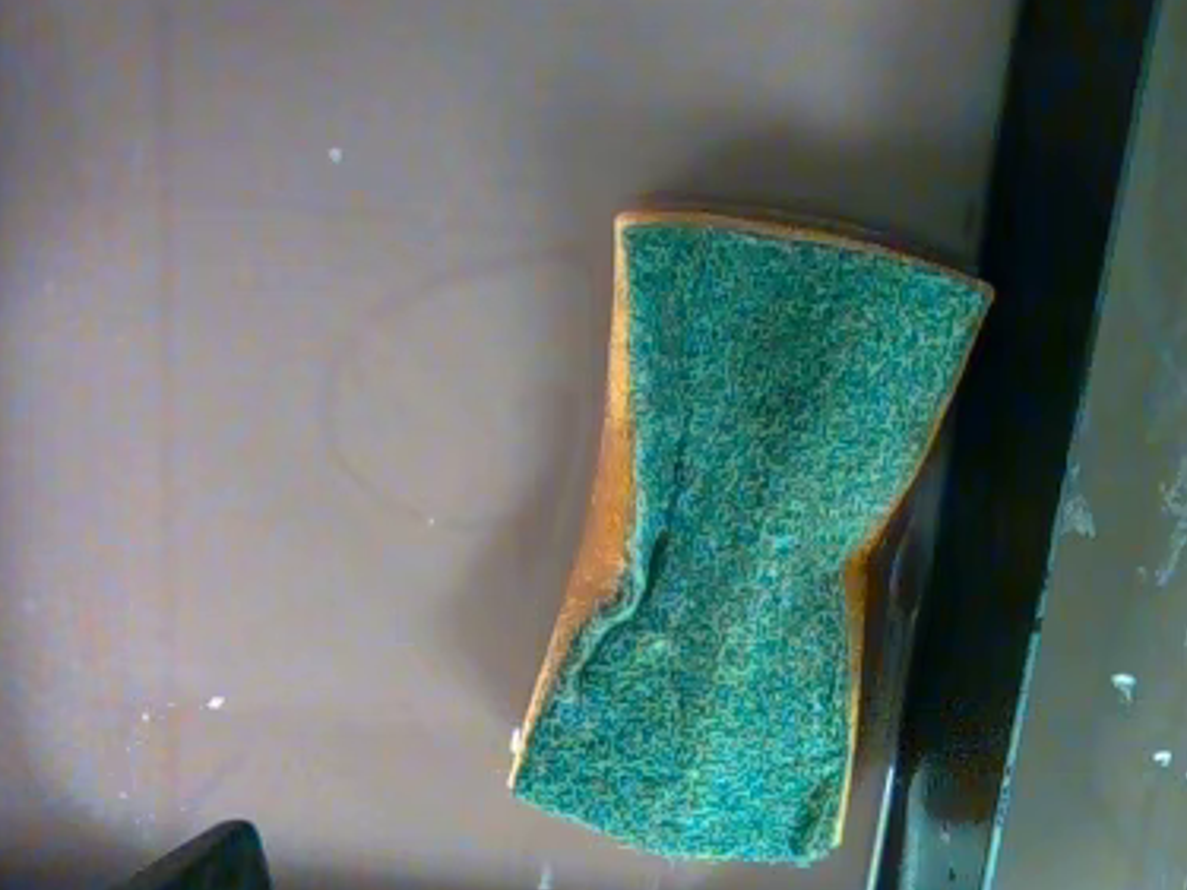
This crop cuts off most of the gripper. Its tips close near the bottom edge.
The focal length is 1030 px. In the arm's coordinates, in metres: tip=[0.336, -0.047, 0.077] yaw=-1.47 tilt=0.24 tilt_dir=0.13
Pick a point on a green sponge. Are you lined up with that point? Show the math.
Green sponge: pixel (742, 540)
Spot straight below the gripper: (738, 661)
Offset right in the picture ≈ 0.000 m
Offset up in the picture ≈ 0.018 m
Picture right, in the arm's axes = (cos(yaw), sin(yaw)) = (cos(-1.47), sin(-1.47)) = (0.101, -0.995)
Picture up, in the arm's axes = (-sin(yaw), cos(yaw)) = (0.995, 0.101)
Move = offset right × picture right + offset up × picture up = 0.000 × (0.101, -0.995) + 0.018 × (0.995, 0.101) = (0.018, 0.002) m
Goal = tip + move = (0.336, -0.047) + (0.018, 0.002) = (0.354, -0.045) m
Distance to move = √(0.018² + 0.002²) = 0.018 m
Lined up (within 0.02 m)? 0.018 < 0.02, so yes
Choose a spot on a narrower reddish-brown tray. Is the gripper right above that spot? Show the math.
Narrower reddish-brown tray: pixel (200, 413)
Spot straight below the gripper: (738, 661)
Offset right in the picture ≈ -0.089 m
Offset up in the picture ≈ 0.031 m
Picture right, in the arm's axes = (cos(yaw), sin(yaw)) = (cos(-1.47), sin(-1.47)) = (0.101, -0.995)
Picture up, in the arm's axes = (-sin(yaw), cos(yaw)) = (0.995, 0.101)
Move = offset right × picture right + offset up × picture up = -0.089 × (0.101, -0.995) + 0.031 × (0.995, 0.101) = (0.022, 0.092) m
Goal = tip + move = (0.336, -0.047) + (0.022, 0.092) = (0.358, 0.045) m
Distance to move = √(0.022² + 0.092²) = 0.095 m
Lined up (within 0.02 m)? 0.095 ≥ 0.02, so no
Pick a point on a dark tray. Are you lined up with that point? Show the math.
Dark tray: pixel (1030, 413)
Spot straight below the gripper: (738, 661)
Offset right in the picture ≈ 0.043 m
Offset up in the picture ≈ 0.035 m
Picture right, in the arm's axes = (cos(yaw), sin(yaw)) = (cos(-1.47), sin(-1.47)) = (0.101, -0.995)
Picture up, in the arm's axes = (-sin(yaw), cos(yaw)) = (0.995, 0.101)
Move = offset right × picture right + offset up × picture up = 0.043 × (0.101, -0.995) + 0.035 × (0.995, 0.101) = (0.039, -0.039) m
Goal = tip + move = (0.336, -0.047) + (0.039, -0.039) = (0.375, -0.086) m
Distance to move = √(0.039² + (-0.039)²) = 0.055 m
Lined up (within 0.02 m)? 0.055 ≥ 0.02, so no
